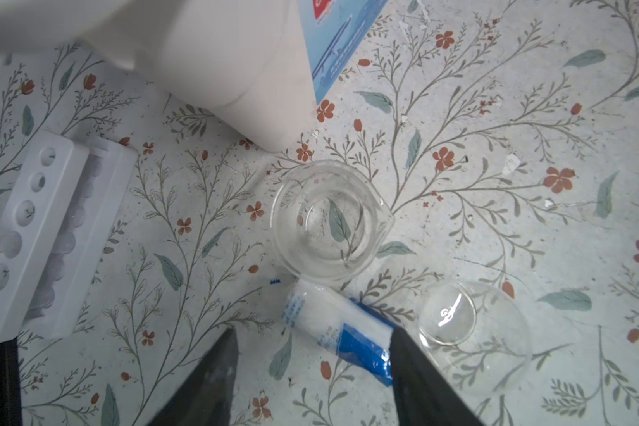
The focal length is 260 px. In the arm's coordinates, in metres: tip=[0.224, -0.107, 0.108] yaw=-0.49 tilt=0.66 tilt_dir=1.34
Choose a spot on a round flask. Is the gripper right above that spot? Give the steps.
Round flask: at (475, 340)
Where the gripper would land: (333, 300)
Gap right in the picture ≈ 0.090 m
Gap up in the picture ≈ -0.027 m
Picture right, in the arm's axes = (cos(yaw), sin(yaw)) = (cos(-0.49), sin(-0.49)) = (0.882, -0.471)
Picture up, in the arm's axes = (-sin(yaw), cos(yaw)) = (0.471, 0.882)
Move = gap right × picture right + gap up × picture up = 0.090 × (0.882, -0.471) + (-0.027) × (0.471, 0.882) = (0.067, -0.066) m
New position = tip + move = (0.224, -0.107) + (0.067, -0.066) = (0.291, -0.173) m
Length of the move = √(0.067² + (-0.066)²) = 0.094 m
Lined up (within 0.02 m)? 0.094 ≥ 0.02, so no
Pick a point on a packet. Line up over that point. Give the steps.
Packet: at (326, 324)
Where the gripper would land: (333, 300)
Gap right in the picture ≈ -0.004 m
Gap up in the picture ≈ -0.012 m
Picture right, in the arm's axes = (cos(yaw), sin(yaw)) = (cos(-0.49), sin(-0.49)) = (0.882, -0.471)
Picture up, in the arm's axes = (-sin(yaw), cos(yaw)) = (0.471, 0.882)
Move = gap right × picture right + gap up × picture up = -0.004 × (0.882, -0.471) + (-0.012) × (0.471, 0.882) = (-0.009, -0.009) m
New position = tip + move = (0.224, -0.107) + (-0.009, -0.009) = (0.215, -0.116) m
Length of the move = √((-0.009)² + (-0.009)²) = 0.013 m
Already lined up (within 0.02 m)? 0.013 < 0.02, so yes
